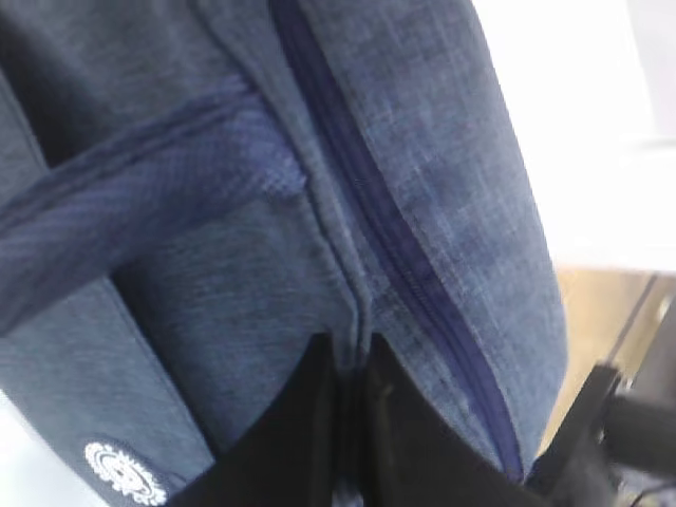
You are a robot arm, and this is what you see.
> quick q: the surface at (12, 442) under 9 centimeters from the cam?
No.
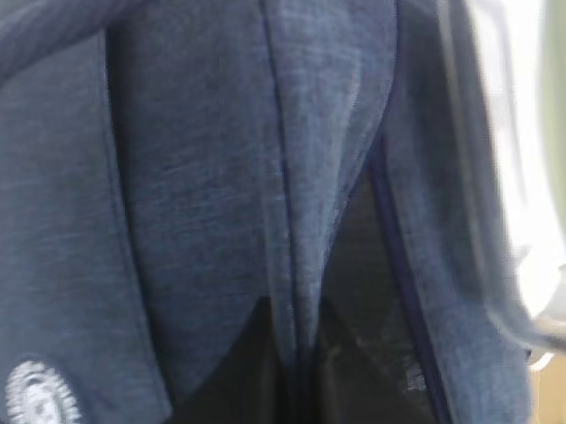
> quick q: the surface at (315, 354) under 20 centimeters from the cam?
Yes.
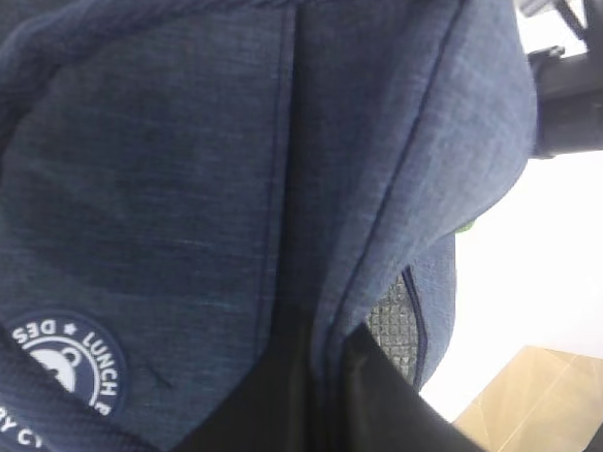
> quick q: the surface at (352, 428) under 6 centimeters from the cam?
No.
